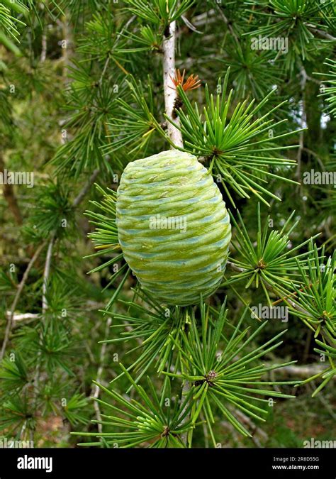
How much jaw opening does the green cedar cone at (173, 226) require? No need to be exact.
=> It's about 7 centimetres across.
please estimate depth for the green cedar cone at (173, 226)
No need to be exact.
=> Looks like 41 centimetres.
